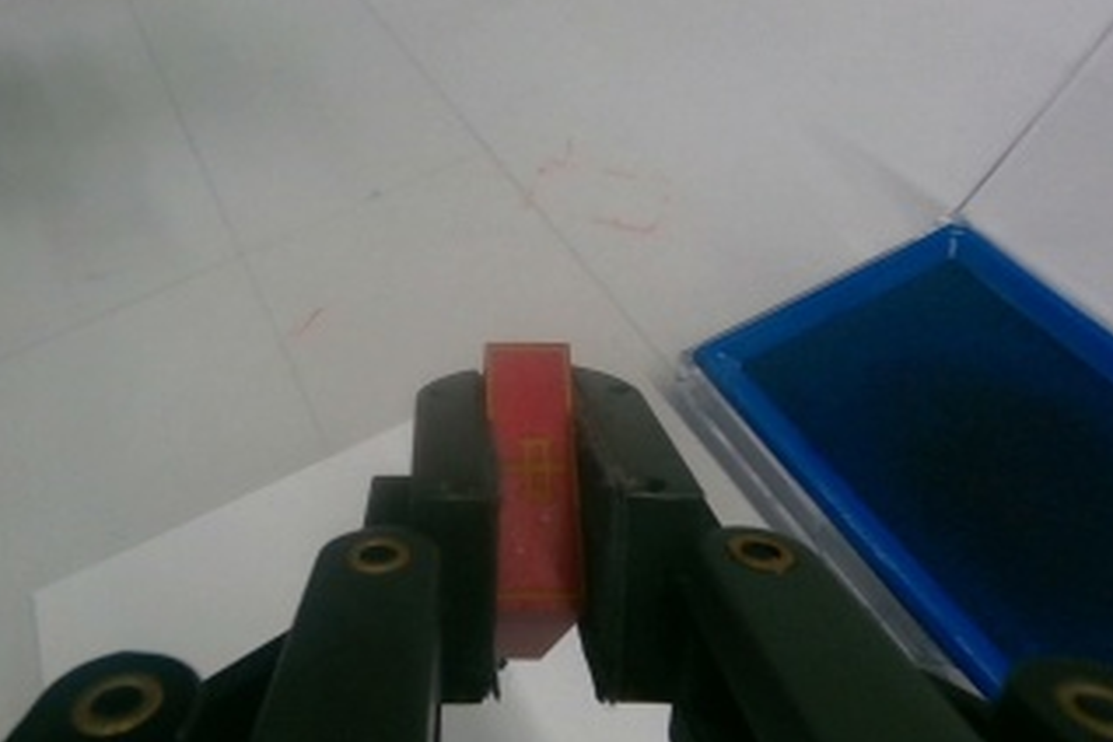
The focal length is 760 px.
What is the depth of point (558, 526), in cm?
8.8
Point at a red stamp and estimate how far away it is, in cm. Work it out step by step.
Pixel: (530, 481)
Edge pixels: (526, 346), (543, 653)
Span in the image = √((543 − 526)² + (653 − 346)²) = 307 px
Real span ≈ 4.0 cm
Depth = focal length × real span ÷ span in the image = 760 × 4.0 ÷ 307 = 9.9 cm
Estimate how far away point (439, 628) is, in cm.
6.3
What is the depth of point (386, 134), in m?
0.277
